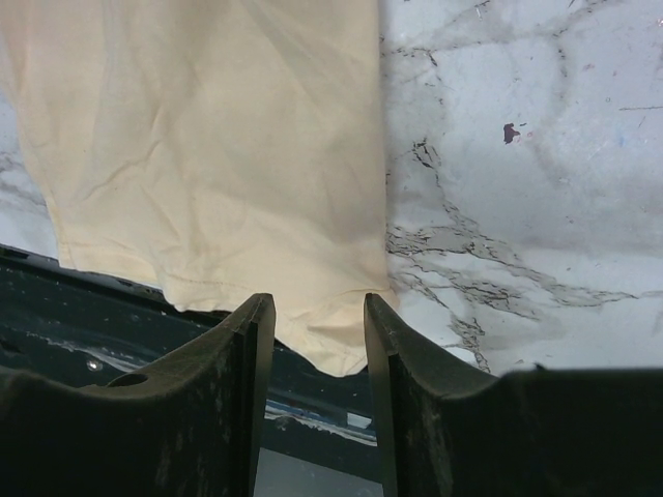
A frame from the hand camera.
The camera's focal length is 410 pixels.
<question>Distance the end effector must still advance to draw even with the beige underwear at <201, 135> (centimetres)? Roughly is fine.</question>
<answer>8 cm</answer>
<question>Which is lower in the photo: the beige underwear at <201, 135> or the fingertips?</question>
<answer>the fingertips</answer>
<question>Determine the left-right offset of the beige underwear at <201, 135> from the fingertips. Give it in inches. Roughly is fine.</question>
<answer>2 in to the left</answer>
